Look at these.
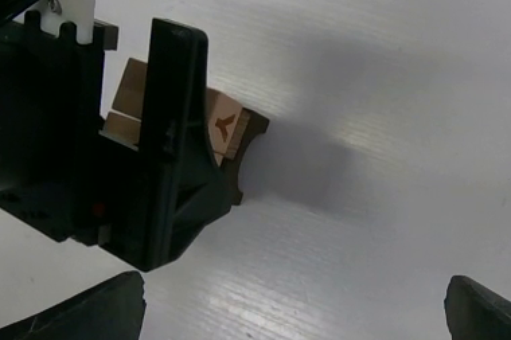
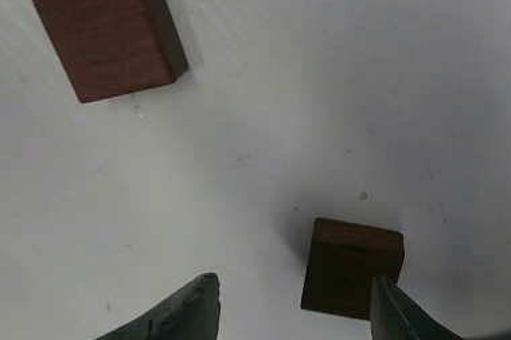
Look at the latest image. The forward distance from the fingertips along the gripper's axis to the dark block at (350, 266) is 0.015 m.
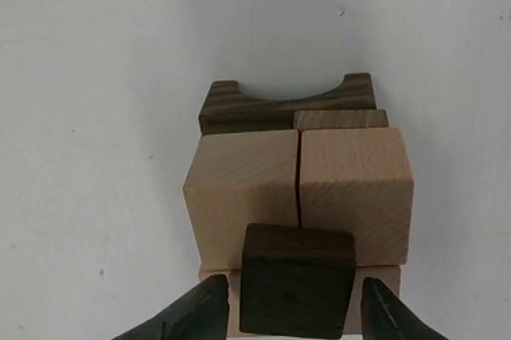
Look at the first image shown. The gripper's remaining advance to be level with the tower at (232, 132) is 0.146 m.
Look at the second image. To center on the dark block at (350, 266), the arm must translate right.
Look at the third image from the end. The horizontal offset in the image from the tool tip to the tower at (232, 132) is 0.041 m left.
